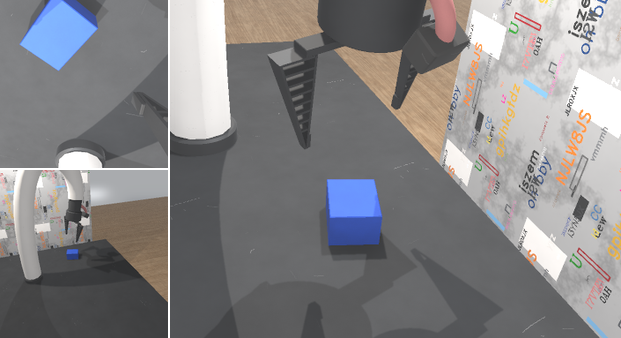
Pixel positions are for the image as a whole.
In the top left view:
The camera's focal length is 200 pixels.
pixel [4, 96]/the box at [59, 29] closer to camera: the box at [59, 29]
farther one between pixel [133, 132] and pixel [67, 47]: pixel [133, 132]
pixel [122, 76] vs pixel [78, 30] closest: pixel [78, 30]
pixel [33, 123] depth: 32.5 cm
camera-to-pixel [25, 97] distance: 29.0 cm
